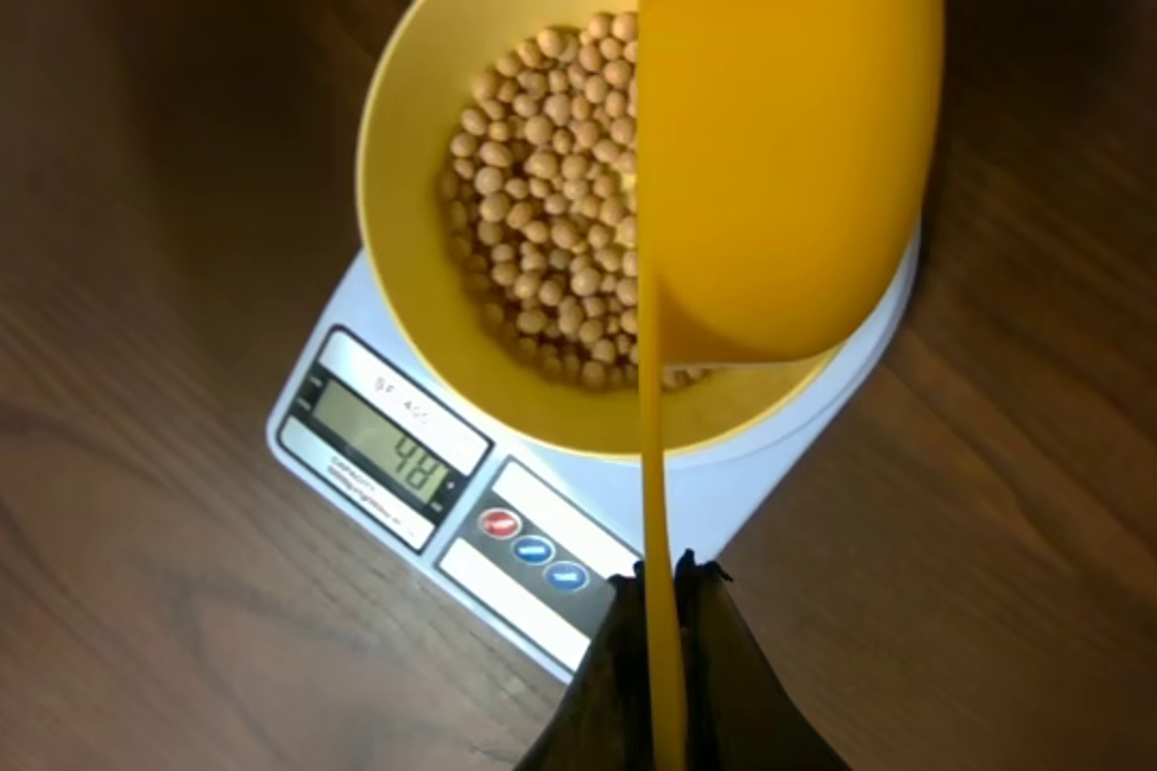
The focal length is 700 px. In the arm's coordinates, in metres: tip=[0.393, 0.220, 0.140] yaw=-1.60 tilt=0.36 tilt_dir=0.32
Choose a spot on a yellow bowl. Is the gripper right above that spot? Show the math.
Yellow bowl: at (457, 33)
Where the gripper would land: (700, 461)
Offset right in the image ≈ -0.053 m
Offset up in the image ≈ 0.107 m
Image right, in the arm's axes = (cos(yaw), sin(yaw)) = (cos(-1.60), sin(-1.60)) = (-0.029, -1.000)
Image up, in the arm's axes = (-sin(yaw), cos(yaw)) = (1.000, -0.029)
Move = offset right × image right + offset up × image up = -0.053 × (-0.029, -1.000) + 0.107 × (1.000, -0.029) = (0.109, 0.050) m
Goal = tip + move = (0.393, 0.220) + (0.109, 0.050) = (0.502, 0.270) m
Length of the move = √(0.109² + 0.050²) = 0.120 m
Lined up (within 0.02 m)? 0.120 ≥ 0.02, so no
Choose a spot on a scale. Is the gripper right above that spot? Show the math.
Scale: at (506, 515)
Where the gripper would land: (700, 461)
Offset right in the image ≈ -0.065 m
Offset up in the image ≈ -0.023 m
Image right, in the arm's axes = (cos(yaw), sin(yaw)) = (cos(-1.60), sin(-1.60)) = (-0.029, -1.000)
Image up, in the arm's axes = (-sin(yaw), cos(yaw)) = (1.000, -0.029)
Move = offset right × image right + offset up × image up = -0.065 × (-0.029, -1.000) + (-0.023) × (1.000, -0.029) = (-0.021, 0.066) m
Goal = tip + move = (0.393, 0.220) + (-0.021, 0.066) = (0.372, 0.286) m
Length of the move = √((-0.021)² + 0.066²) = 0.069 m
Lined up (within 0.02 m)? 0.069 ≥ 0.02, so no
